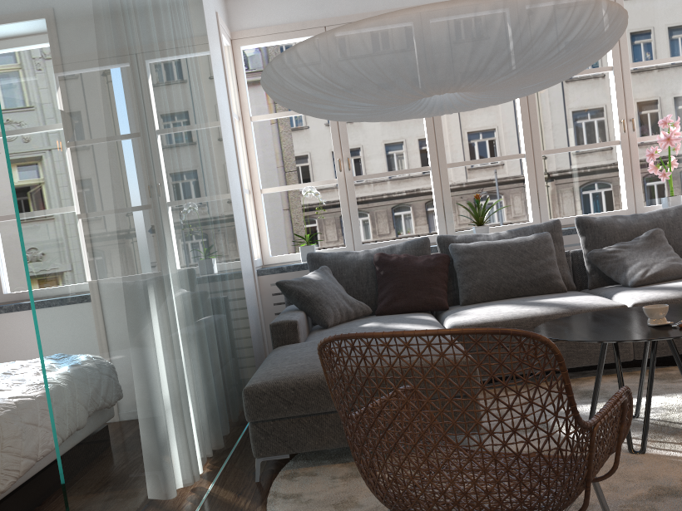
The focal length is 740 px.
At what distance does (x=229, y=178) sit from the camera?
4566 mm

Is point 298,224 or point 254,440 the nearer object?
point 254,440

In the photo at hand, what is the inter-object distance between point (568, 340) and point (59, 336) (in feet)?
5.82

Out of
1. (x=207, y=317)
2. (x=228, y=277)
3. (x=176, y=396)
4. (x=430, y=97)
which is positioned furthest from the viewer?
(x=228, y=277)

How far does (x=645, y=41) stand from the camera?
50713 mm

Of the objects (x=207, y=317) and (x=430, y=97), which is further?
(x=207, y=317)

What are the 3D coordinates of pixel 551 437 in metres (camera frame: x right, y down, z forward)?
(0.48, 0.42, 1.66)

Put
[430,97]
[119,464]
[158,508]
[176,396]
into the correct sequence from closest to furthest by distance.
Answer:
1. [119,464]
2. [158,508]
3. [176,396]
4. [430,97]

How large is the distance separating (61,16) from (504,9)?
1330 mm

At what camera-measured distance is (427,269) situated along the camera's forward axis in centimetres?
463

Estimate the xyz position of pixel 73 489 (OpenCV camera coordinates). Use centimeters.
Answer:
(-63, 55, 170)

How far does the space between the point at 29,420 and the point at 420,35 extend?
6.57ft

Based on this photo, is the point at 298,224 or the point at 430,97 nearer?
the point at 430,97

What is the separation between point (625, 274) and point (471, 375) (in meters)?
3.09

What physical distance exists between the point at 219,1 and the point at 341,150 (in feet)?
4.33

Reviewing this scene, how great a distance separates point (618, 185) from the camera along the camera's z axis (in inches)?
2037

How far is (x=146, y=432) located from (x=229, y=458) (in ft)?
3.84

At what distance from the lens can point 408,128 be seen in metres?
60.0

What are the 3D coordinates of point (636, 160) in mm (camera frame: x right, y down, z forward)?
(2140, -683, 5373)

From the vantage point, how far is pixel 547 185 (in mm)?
53903

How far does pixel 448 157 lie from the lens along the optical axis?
5900cm

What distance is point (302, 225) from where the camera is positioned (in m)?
62.2

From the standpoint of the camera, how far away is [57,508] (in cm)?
298
